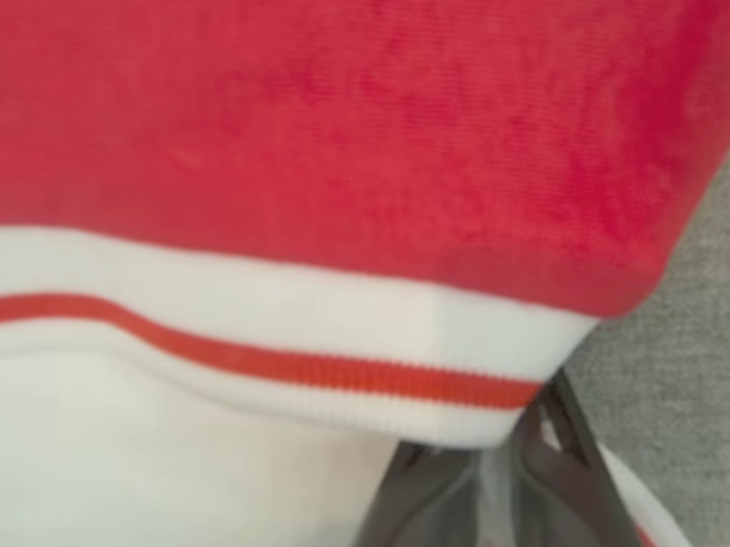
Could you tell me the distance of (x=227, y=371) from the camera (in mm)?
82

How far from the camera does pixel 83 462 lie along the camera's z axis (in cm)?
9.3

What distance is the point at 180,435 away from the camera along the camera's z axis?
92 mm

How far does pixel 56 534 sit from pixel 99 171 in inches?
1.88

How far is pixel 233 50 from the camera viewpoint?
0.085 metres

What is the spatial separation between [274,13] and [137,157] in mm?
23

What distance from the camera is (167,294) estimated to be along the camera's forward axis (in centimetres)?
8.4

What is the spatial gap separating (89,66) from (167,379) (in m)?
0.037

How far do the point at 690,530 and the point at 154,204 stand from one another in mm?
82

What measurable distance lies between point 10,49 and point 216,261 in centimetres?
3.3

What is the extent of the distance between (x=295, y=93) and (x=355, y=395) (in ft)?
0.117

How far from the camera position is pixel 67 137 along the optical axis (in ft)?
0.277

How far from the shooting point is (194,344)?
83mm

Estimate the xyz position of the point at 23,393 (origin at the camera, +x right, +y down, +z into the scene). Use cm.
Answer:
(-4.1, 1.5, 9.1)

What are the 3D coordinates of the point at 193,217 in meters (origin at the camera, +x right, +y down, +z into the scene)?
(-0.019, -0.006, 0.084)

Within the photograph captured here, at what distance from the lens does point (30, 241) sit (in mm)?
86

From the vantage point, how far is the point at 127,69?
0.278 ft

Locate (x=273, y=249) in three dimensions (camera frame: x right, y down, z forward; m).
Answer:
(-0.010, -0.003, 0.085)
